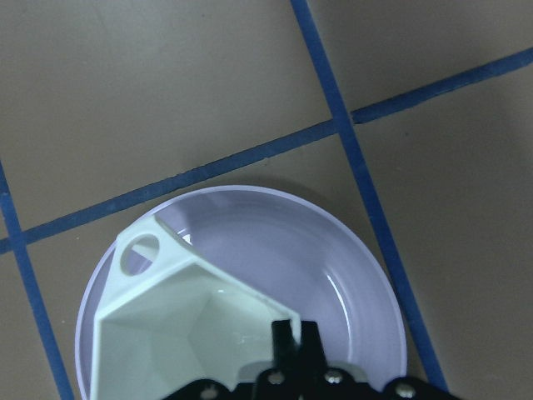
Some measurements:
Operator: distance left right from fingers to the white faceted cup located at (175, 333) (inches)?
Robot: Left by 2.4 inches
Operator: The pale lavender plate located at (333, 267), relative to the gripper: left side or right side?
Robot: Right
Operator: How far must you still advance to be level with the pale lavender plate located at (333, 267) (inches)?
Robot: 3.2 inches
